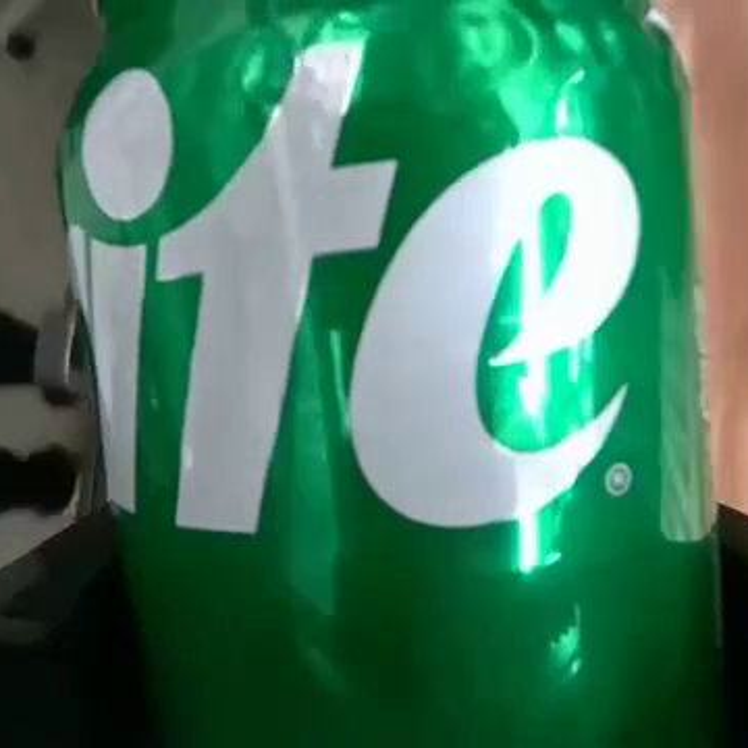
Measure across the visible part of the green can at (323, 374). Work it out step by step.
Actual size ≈ 6.1 cm
Edge pixels: (96, 374), (699, 374)
Size in pixels = 699 − 96 = 603 px
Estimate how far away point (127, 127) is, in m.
0.065
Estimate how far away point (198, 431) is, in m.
0.064
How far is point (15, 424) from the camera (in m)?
1.331
